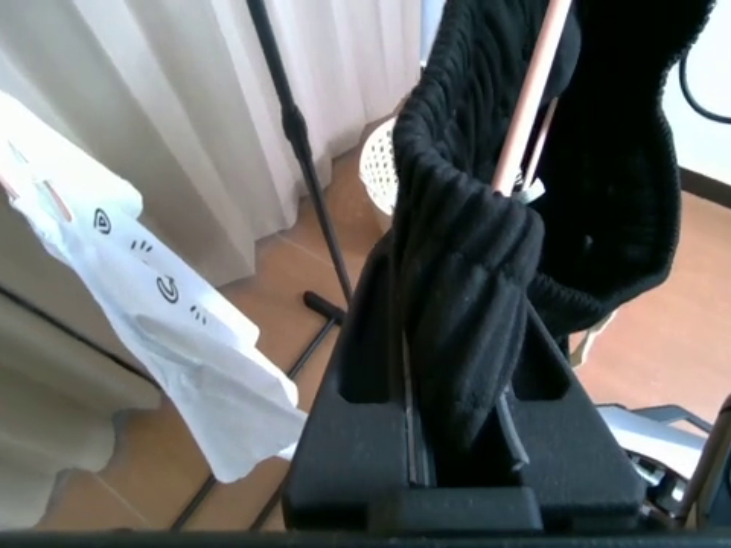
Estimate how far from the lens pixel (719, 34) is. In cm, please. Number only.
114.9
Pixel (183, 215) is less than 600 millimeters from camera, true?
Nope.
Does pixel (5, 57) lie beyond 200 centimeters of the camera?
Nope.
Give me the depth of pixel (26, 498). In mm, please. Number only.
1244
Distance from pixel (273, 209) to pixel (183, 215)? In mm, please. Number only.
327
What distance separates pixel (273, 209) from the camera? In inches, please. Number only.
60.1
